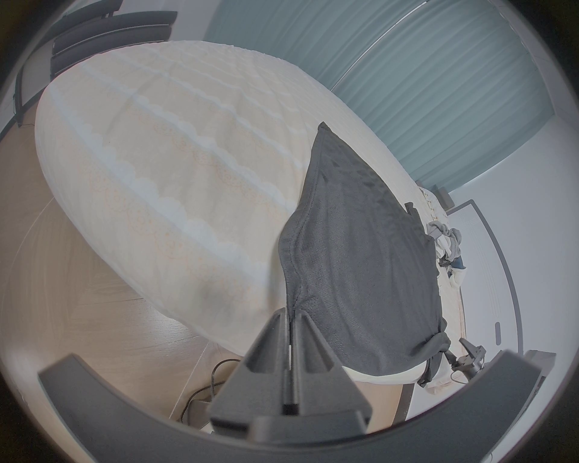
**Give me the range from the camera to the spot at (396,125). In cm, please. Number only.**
112.0

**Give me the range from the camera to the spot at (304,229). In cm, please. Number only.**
14.9

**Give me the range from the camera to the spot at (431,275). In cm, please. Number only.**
33.5

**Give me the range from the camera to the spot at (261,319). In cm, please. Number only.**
10.9

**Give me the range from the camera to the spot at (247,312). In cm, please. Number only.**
10.5

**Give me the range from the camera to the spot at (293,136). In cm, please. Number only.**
22.7

